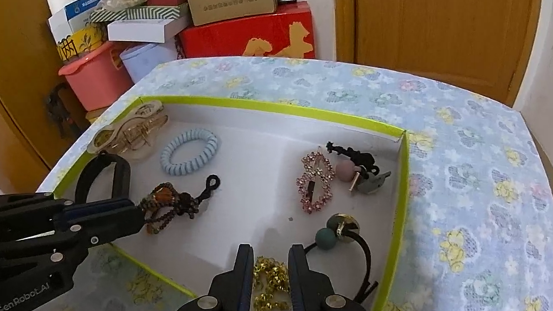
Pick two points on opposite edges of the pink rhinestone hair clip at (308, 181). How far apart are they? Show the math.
Real span ~ 2.4 cm
Edges: (296, 180), (329, 184)
Apparent span = sqrt((329 - 296)**2 + (184 - 180)**2) = 33 px
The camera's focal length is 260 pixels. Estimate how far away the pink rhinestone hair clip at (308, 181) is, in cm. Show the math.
Distance = focal length * real span / apparent span = 260 * 2.4 / 33 = 18.9 cm
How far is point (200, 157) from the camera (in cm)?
20.6
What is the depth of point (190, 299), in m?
0.143
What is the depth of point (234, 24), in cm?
61.1
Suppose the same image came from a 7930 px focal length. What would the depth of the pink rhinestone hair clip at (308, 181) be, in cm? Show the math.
Distance = focal length * real span / apparent span = 7930 * 2.4 / 33 = 576.7 cm
